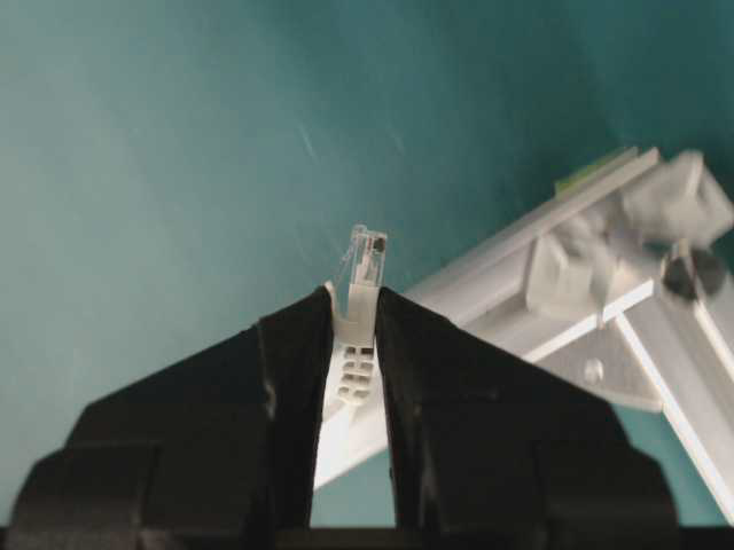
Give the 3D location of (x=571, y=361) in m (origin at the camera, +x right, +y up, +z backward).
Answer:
(0.056, -0.020, -0.201)

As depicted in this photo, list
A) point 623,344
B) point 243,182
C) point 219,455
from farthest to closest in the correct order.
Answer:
point 243,182 → point 623,344 → point 219,455

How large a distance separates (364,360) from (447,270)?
0.215 ft

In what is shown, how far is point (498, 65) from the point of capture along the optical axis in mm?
213

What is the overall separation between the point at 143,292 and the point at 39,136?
58 mm

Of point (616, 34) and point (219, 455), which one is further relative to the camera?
point (616, 34)

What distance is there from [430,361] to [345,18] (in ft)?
0.484

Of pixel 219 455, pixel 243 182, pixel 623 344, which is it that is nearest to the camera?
pixel 219 455

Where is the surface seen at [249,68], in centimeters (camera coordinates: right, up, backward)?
(-3.3, 6.5, -22.1)

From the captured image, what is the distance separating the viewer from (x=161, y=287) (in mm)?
238

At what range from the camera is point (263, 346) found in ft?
0.336

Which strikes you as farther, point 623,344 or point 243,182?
point 243,182

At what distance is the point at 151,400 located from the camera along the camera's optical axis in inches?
3.29

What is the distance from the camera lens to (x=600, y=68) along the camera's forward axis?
0.690ft

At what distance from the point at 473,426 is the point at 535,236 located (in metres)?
0.122

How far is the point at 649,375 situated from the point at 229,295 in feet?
0.413

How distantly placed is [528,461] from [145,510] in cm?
3.7

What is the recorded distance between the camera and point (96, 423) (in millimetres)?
79

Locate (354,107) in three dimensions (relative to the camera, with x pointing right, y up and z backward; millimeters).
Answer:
(-2, 53, -220)

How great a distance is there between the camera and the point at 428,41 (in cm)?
21.4

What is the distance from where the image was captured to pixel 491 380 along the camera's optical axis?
0.091m

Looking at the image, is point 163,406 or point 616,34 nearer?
point 163,406

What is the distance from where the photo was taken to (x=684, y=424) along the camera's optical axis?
7.91 inches
